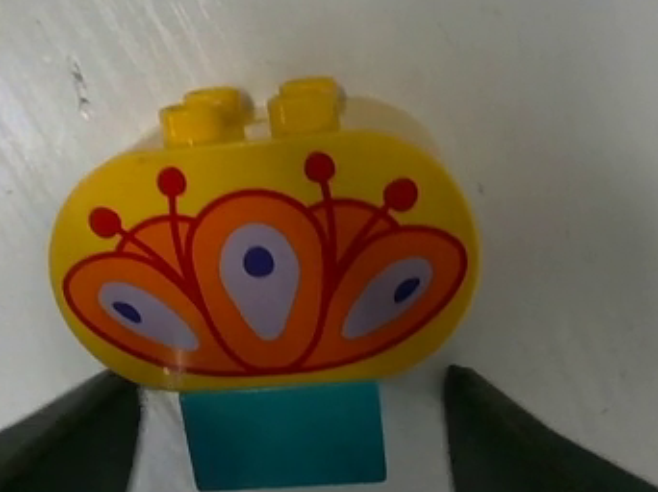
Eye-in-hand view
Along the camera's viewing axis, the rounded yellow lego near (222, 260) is 11cm out.
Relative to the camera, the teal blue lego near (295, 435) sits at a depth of 12cm.
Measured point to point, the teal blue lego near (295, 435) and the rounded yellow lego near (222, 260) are 3cm apart.
